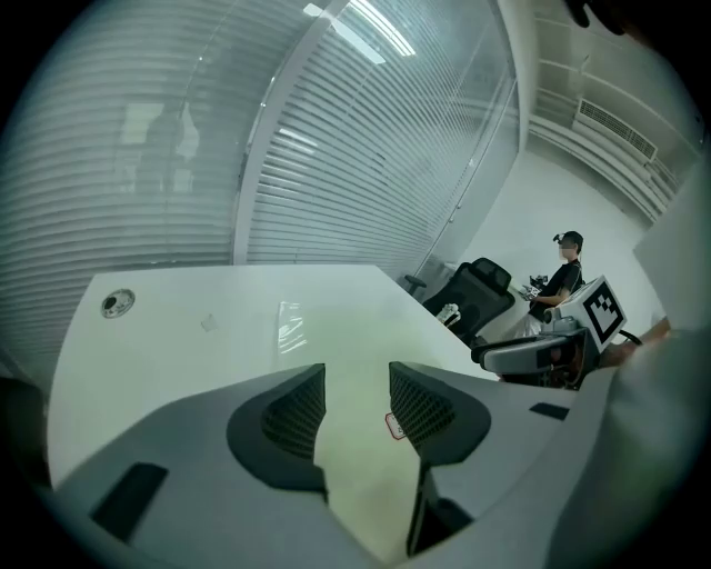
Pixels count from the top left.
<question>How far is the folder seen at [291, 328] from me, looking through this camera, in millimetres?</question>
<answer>approximately 261mm</answer>
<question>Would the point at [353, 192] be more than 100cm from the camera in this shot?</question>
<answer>no</answer>
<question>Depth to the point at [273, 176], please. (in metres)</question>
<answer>approximately 0.310m</answer>
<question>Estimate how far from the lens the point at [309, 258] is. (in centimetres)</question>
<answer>approximately 52.5cm</answer>
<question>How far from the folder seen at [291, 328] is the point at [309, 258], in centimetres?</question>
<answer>approximately 30.9cm</answer>
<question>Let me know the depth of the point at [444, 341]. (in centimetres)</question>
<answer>approximately 41.4cm</answer>
